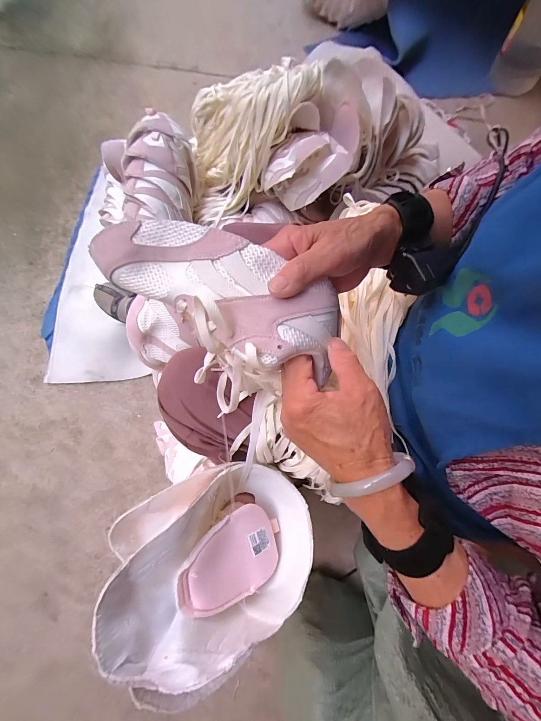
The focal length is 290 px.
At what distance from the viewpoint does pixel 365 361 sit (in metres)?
0.341

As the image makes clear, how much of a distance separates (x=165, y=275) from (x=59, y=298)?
2.751ft

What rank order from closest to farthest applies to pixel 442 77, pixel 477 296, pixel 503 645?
pixel 503 645 < pixel 477 296 < pixel 442 77

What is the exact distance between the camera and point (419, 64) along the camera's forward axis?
1.100m

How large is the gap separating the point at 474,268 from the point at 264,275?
6.97 inches

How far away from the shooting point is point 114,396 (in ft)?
2.573

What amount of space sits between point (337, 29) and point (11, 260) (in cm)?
155.5

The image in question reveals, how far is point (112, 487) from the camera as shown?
2.366 ft

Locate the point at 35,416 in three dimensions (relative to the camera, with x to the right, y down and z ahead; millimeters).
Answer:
(-635, 150, 779)

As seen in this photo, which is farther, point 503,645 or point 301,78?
point 301,78

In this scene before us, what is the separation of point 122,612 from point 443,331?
0.374m

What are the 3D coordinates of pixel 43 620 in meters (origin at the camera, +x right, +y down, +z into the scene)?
(-0.506, 0.580, 0.644)

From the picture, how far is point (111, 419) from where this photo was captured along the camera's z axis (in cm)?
76.6

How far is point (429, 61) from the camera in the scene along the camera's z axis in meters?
1.113

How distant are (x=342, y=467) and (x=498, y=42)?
194.8 cm

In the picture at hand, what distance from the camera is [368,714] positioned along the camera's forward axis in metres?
0.405

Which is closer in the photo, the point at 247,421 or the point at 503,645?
the point at 503,645

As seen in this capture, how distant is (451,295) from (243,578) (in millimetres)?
372

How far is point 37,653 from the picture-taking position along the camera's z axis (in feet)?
2.033

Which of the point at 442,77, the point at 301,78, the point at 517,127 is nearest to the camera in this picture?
the point at 301,78

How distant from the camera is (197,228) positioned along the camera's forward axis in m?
0.237

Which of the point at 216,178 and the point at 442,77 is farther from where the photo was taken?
the point at 442,77

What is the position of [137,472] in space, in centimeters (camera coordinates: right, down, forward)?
(-33.6, 28.3, 73.2)
